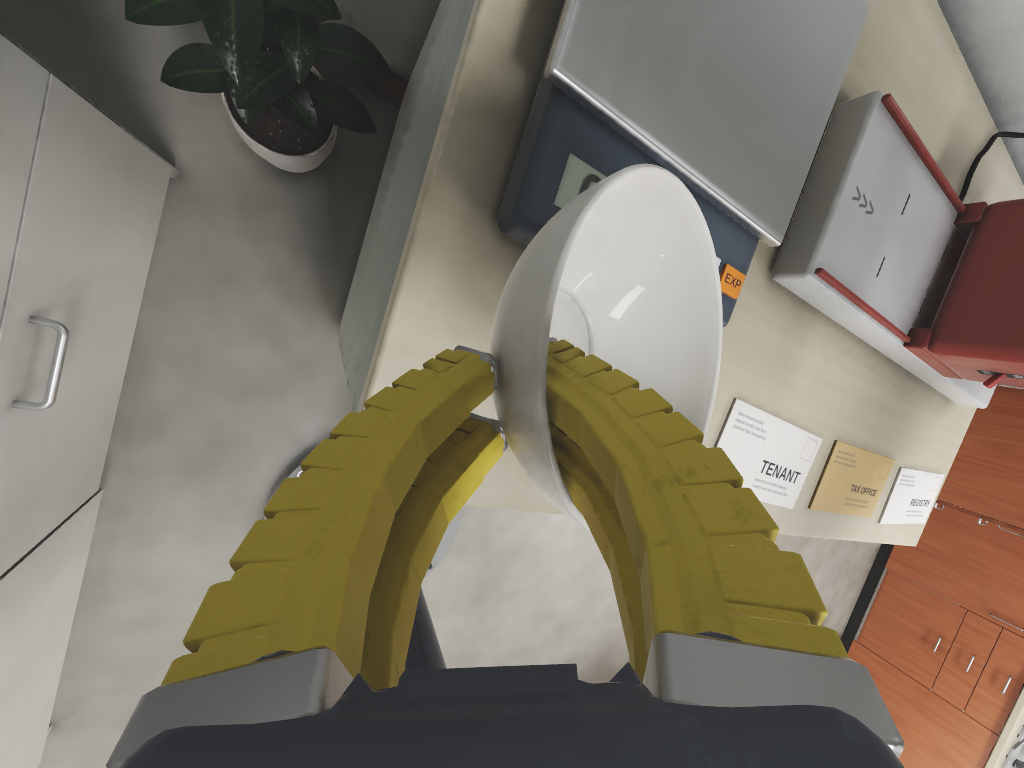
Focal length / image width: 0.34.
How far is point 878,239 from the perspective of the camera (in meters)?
0.379

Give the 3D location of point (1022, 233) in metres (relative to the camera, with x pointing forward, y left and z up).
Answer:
(0.390, -0.521, 0.154)

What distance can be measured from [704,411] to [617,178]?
13.9 centimetres

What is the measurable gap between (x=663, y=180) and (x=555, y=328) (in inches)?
3.25

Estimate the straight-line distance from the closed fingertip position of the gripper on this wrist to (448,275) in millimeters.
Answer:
132

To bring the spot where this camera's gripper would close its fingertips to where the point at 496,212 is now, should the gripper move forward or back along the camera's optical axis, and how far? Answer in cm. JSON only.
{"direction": "forward", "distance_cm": 10.5}

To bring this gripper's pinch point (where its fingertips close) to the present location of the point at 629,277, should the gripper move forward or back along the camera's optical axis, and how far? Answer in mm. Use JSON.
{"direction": "forward", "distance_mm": 62}

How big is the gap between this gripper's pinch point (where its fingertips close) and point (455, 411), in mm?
34

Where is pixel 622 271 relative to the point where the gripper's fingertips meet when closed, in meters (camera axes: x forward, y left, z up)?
(0.059, -0.060, 0.066)

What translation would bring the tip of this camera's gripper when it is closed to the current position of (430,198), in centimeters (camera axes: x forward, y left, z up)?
(8.6, 4.9, 11.8)

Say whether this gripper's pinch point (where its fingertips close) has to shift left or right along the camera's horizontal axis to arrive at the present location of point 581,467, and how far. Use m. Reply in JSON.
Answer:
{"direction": "right", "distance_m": 0.023}

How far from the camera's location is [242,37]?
0.447 metres

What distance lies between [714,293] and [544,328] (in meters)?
0.137

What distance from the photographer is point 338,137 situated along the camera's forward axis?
899 millimetres

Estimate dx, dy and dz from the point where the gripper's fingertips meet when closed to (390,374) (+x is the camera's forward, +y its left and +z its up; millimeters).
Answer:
(99, 77, 11)

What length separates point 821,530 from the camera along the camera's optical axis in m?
0.555

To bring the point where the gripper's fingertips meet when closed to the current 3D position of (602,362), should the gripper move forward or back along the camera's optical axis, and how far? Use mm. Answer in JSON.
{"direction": "back", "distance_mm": 30}

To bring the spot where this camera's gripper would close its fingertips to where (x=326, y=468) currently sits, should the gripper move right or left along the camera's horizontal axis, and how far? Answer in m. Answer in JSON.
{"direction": "left", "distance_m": 0.042}

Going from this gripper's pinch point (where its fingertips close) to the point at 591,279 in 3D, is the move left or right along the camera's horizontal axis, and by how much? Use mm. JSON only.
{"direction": "right", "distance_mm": 44}

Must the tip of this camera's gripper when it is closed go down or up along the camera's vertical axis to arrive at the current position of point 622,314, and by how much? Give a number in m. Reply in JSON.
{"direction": "up", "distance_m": 0.046}
